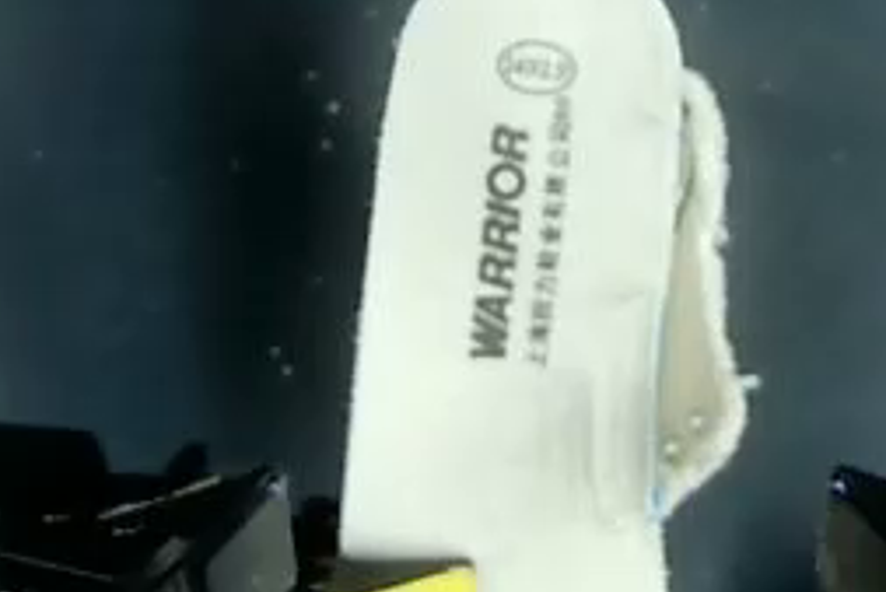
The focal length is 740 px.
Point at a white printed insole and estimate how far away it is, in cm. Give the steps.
Position in the image: (527, 155)
Edges: (357, 372), (655, 383)
Apparent size = √((655 - 357)² + (383 - 372)²) = 298 px
Real size ≈ 6.8 cm
Depth = focal length · real size / apparent size = 740 · 6.8 / 298 = 16.9 cm
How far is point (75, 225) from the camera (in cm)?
33.0
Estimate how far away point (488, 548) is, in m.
0.169
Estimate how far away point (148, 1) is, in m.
0.299
